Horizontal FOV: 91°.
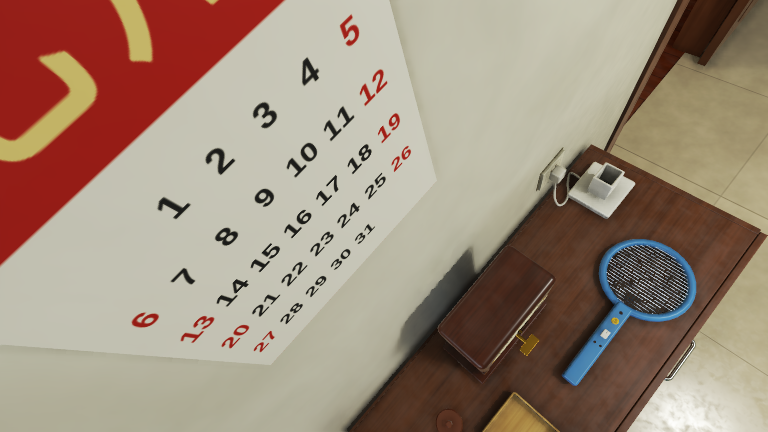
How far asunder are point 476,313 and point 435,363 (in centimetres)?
35.9

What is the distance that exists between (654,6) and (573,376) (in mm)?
818

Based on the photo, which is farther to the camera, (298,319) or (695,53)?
(695,53)

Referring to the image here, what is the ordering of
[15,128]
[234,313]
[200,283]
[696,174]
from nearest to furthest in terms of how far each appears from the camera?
[15,128] < [200,283] < [234,313] < [696,174]

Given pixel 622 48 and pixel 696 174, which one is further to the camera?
pixel 696 174

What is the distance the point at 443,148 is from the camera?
0.454 metres

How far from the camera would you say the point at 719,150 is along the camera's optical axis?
1.806 meters

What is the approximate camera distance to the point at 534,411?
88.6 cm

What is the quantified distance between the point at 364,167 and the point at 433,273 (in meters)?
0.437

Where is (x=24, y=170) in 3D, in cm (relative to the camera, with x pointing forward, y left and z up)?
(16.3, 15.5, 2.0)

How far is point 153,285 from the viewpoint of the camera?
9.83 inches

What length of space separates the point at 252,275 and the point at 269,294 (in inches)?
1.68

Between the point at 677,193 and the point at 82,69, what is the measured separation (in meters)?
1.237

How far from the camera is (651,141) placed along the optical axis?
6.248ft

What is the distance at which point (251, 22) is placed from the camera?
197 millimetres

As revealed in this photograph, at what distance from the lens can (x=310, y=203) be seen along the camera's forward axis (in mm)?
321

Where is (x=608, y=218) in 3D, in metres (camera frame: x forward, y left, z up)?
(1.021, -0.605, -0.007)

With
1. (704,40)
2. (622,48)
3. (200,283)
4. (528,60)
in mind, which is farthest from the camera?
(704,40)

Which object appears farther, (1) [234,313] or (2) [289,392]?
(2) [289,392]

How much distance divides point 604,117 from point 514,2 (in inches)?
34.75

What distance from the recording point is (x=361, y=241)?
42.9 cm

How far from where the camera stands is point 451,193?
0.560 m

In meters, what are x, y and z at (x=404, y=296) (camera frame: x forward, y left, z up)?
(0.688, -0.037, -0.146)
